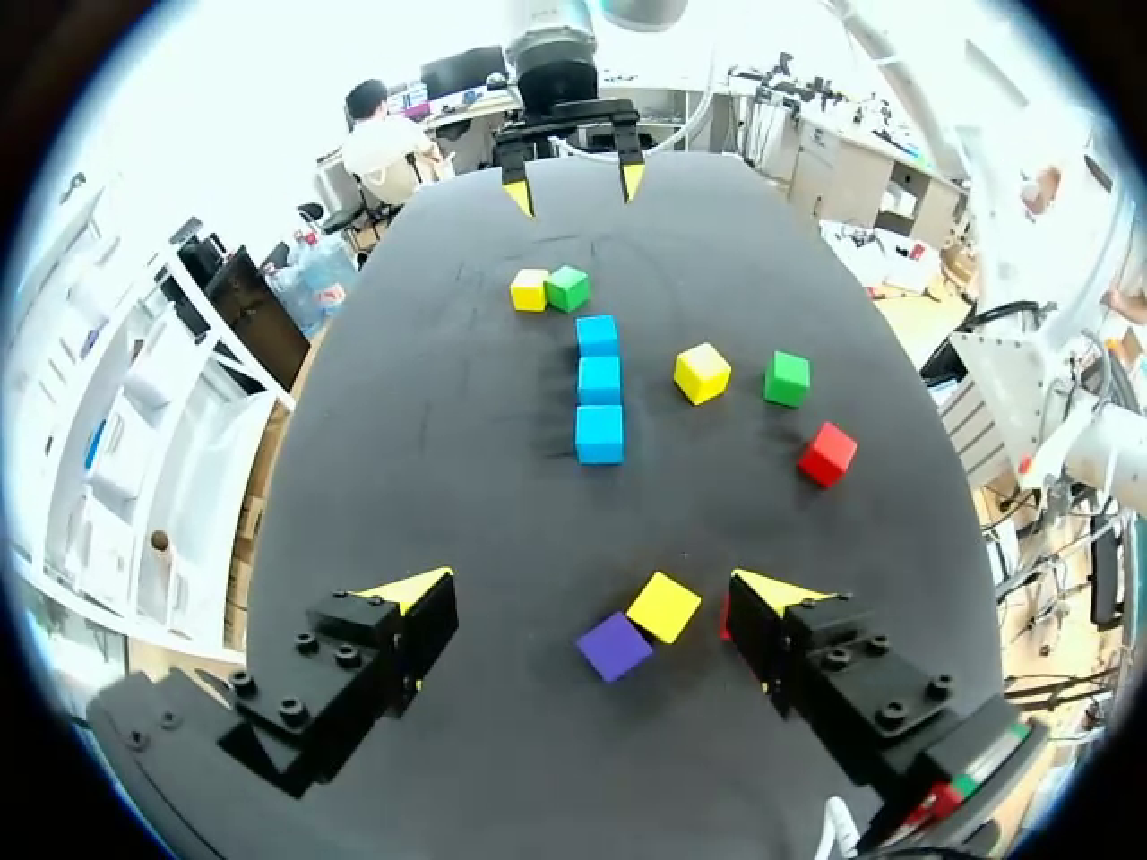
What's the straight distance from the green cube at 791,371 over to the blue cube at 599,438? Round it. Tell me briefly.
My estimate is 16 centimetres.
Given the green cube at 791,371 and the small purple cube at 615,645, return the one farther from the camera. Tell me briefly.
The green cube, by depth.
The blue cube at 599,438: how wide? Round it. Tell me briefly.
3 centimetres, roughly.
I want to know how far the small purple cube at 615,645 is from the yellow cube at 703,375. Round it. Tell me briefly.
Approximately 19 centimetres.
